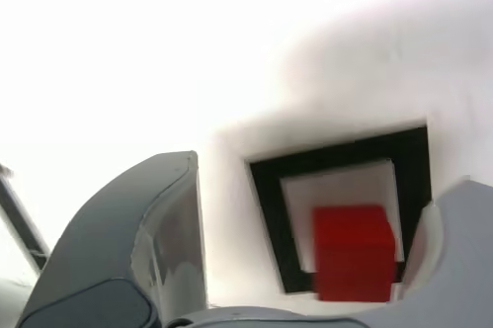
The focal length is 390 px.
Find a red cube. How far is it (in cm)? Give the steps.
Location: (353, 239)
Endpoints: (352, 207), (356, 300)
Size in pixels = √((356 - 352)² + (300 - 207)²) = 93 px
Actual size ≈ 5.4 cm
Depth = focal length × actual size / size in pixels = 390 × 5.4 / 93 = 22.6 cm
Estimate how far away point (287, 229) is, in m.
0.25
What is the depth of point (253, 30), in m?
0.20
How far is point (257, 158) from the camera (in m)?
0.23
